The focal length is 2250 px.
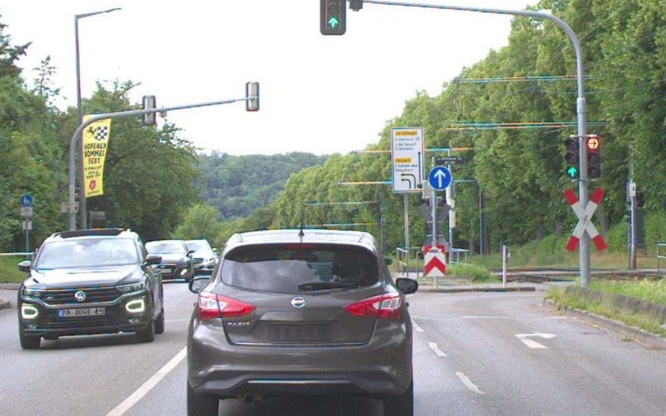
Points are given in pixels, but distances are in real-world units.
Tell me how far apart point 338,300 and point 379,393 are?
752 mm

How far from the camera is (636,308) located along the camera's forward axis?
116 ft

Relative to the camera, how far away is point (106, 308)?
30004 millimetres

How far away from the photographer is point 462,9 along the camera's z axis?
43.8 meters

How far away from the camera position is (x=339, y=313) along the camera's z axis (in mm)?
16555

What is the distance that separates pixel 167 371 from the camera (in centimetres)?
2385

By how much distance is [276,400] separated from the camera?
16.8m

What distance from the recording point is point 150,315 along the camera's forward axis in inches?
1193

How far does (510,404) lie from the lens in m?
19.3

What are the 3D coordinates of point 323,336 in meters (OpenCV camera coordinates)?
(-0.07, 0.94, 16.56)

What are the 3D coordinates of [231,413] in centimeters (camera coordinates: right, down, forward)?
(-77, 155, 1712)

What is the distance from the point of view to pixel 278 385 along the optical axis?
1660 cm

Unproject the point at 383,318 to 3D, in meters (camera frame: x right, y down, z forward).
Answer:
(0.37, 0.81, 16.68)
